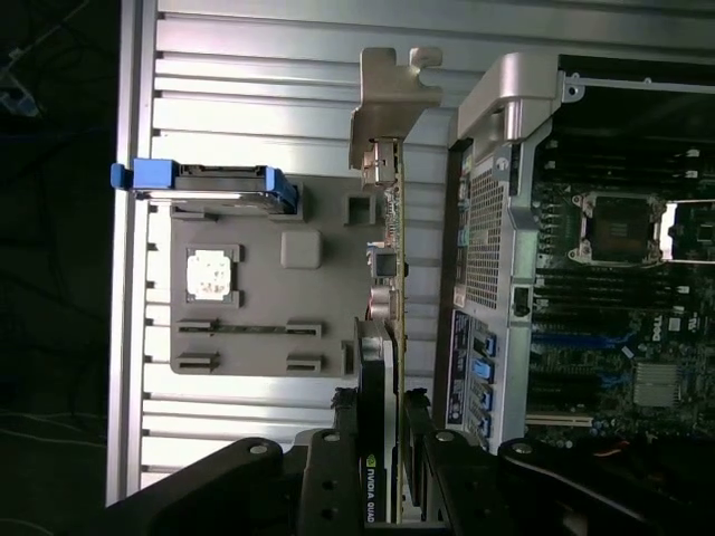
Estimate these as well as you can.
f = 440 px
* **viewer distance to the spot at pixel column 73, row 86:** 126.1 centimeters
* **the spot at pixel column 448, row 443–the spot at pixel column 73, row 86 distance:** 154.6 centimeters
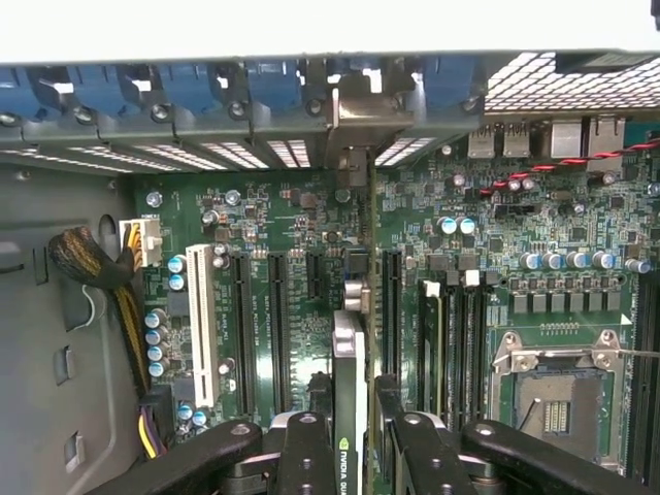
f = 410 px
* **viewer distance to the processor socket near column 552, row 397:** 23.1 centimeters
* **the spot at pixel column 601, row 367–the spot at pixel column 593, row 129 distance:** 13.2 centimeters
